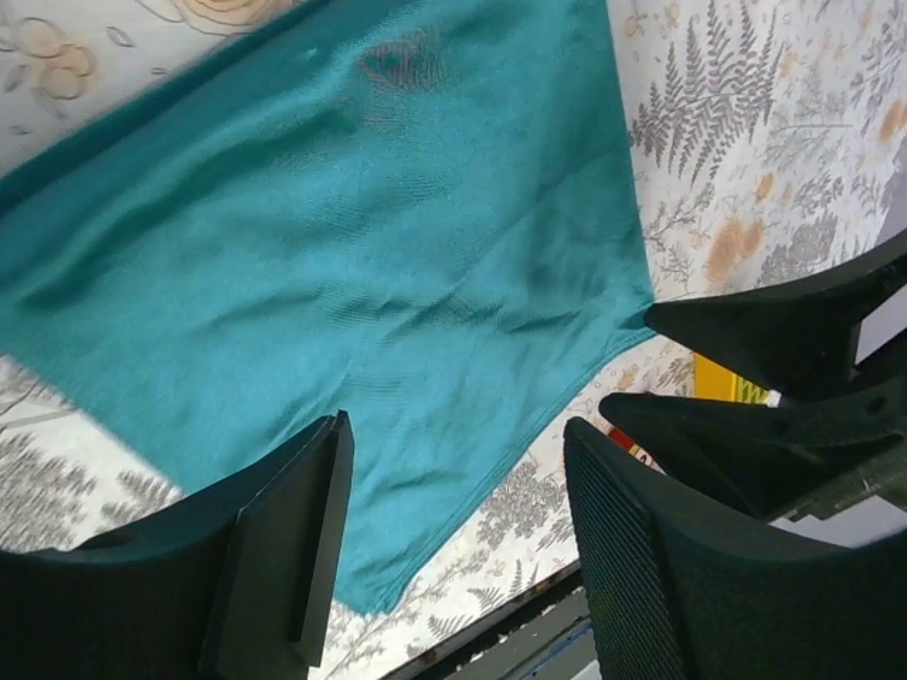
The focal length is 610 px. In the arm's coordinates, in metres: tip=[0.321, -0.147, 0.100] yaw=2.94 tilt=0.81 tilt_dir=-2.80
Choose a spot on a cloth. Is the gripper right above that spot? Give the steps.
Cloth: pixel (319, 233)
Where the gripper would land: (281, 309)
Gap right in the picture ≈ 0.015 m
Gap up in the picture ≈ 0.025 m
Picture right, in the arm's axes = (cos(yaw), sin(yaw)) = (cos(2.94), sin(2.94)) = (-0.980, 0.200)
Picture up, in the arm's axes = (-sin(yaw), cos(yaw)) = (-0.200, -0.980)
Move = gap right · picture right + gap up · picture up = 0.015 · (-0.980, 0.200) + 0.025 · (-0.200, -0.980) = (-0.020, -0.022) m
Target = tip + move = (0.321, -0.147) + (-0.020, -0.022) = (0.301, -0.169) m
Distance to move = √((-0.020)² + (-0.022)²) = 0.030 m
Lined up (within 0.02 m)? 0.030 ≥ 0.02, so no
